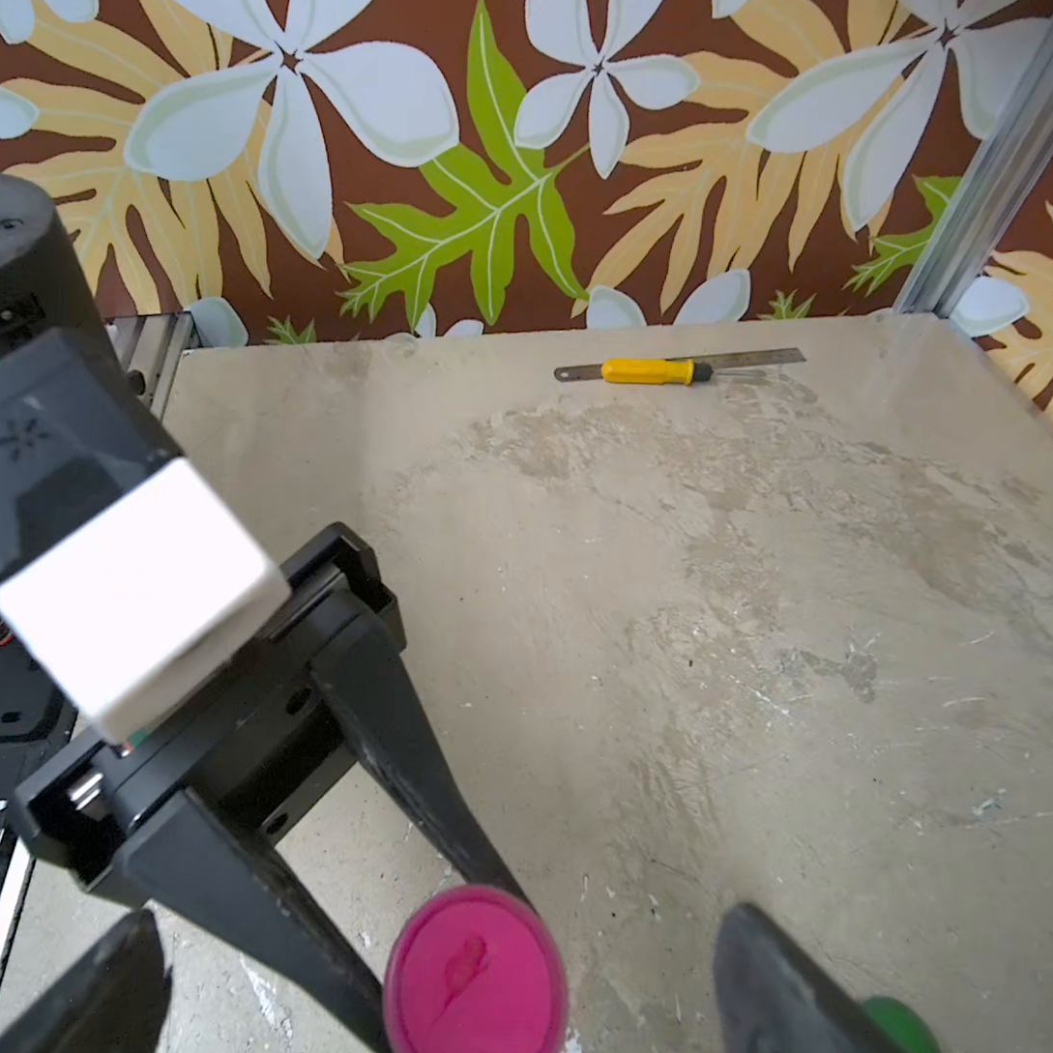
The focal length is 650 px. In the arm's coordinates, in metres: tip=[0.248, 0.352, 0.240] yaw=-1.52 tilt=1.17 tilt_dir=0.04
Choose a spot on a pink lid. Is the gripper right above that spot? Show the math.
Pink lid: pixel (475, 995)
Going straight down, the gripper lands at: (437, 986)
Gap right in the image: about 0.007 m
Gap up in the image: about -0.001 m
Image right, in the arm's axes = (cos(yaw), sin(yaw)) = (cos(-1.52), sin(-1.52)) = (0.051, -0.999)
Image up, in the arm's axes = (-sin(yaw), cos(yaw)) = (0.999, 0.051)
Move = gap right * image right + gap up * image up = 0.007 * (0.051, -0.999) + (-0.001) * (0.999, 0.051) = (-0.001, -0.007) m
New position = tip + move = (0.248, 0.352) + (-0.001, -0.007) = (0.247, 0.345) m
Distance to move = sqrt((-0.001)^2 + (-0.007)^2) = 0.007 m
Lined up (within 0.02 m)? 0.007 < 0.02, so yes
